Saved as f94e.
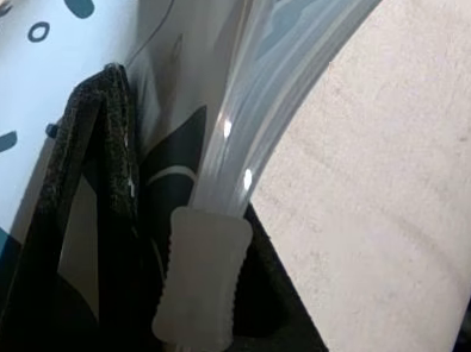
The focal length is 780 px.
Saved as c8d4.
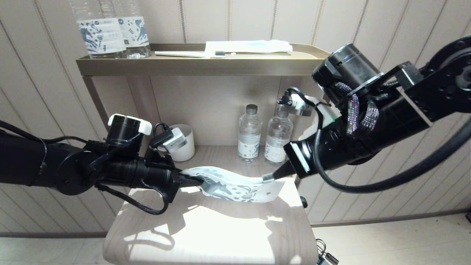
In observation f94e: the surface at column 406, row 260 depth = 0.23m.
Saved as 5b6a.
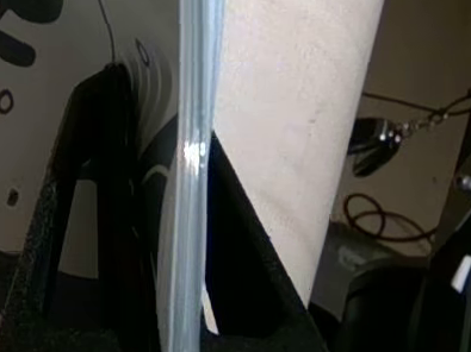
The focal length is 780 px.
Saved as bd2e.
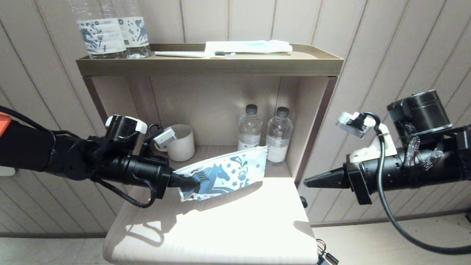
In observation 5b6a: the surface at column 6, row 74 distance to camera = 0.14m.
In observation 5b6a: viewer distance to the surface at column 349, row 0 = 0.29m.
